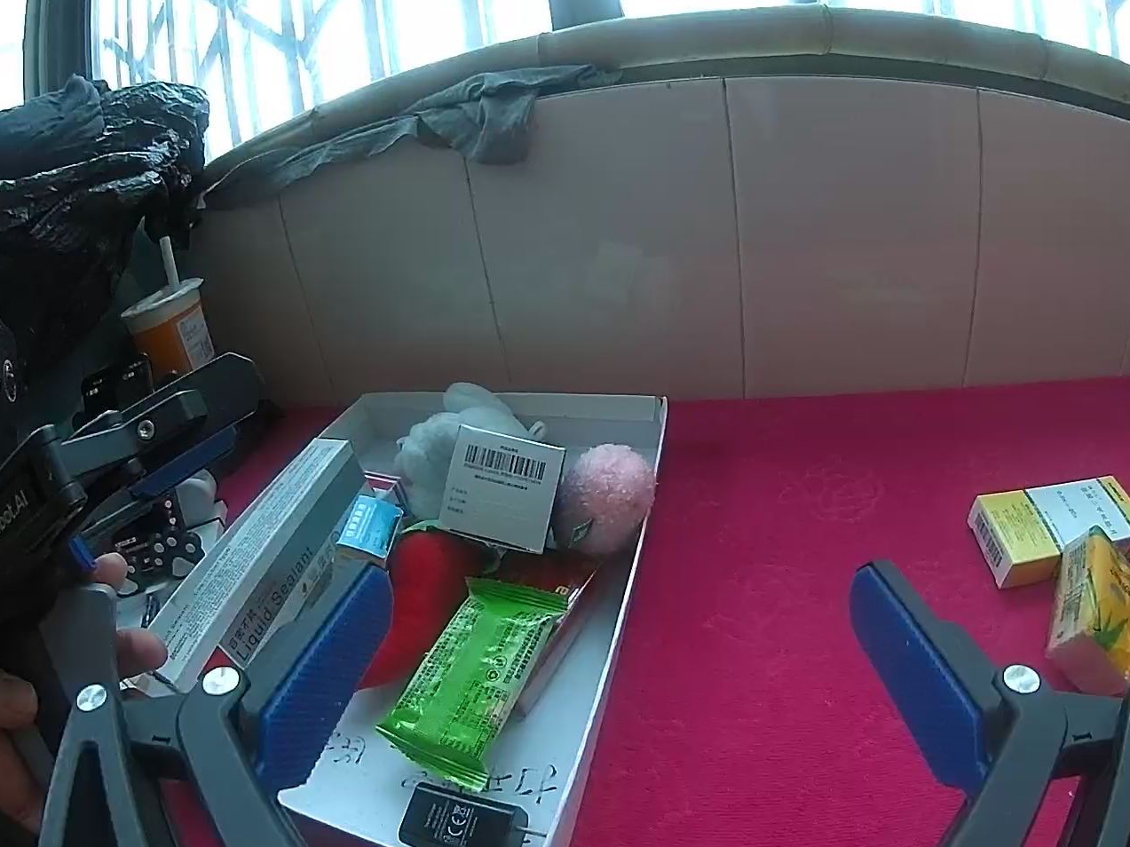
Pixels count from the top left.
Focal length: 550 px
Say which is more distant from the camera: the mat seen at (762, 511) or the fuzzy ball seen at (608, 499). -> The mat
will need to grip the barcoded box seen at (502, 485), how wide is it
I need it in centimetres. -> 5.0 cm
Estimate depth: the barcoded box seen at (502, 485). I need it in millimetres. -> 239 mm
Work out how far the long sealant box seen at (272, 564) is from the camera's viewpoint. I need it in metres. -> 0.217 m
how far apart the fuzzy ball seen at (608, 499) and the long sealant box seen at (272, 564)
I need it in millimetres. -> 169 mm
